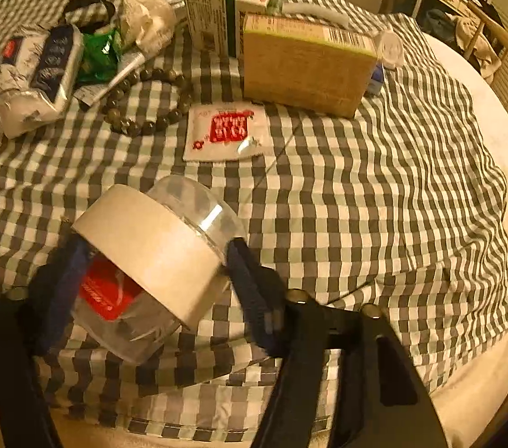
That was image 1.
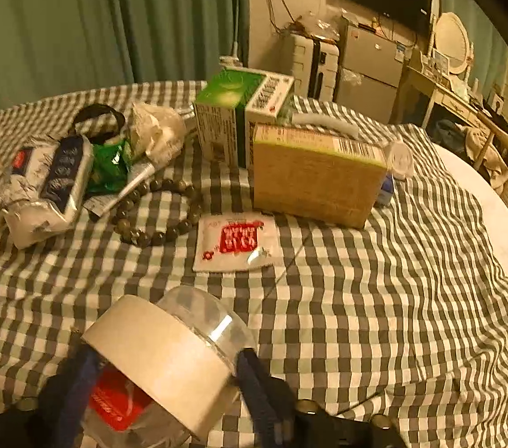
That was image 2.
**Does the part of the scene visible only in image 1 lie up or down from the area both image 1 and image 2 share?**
down

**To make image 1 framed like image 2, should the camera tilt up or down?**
up

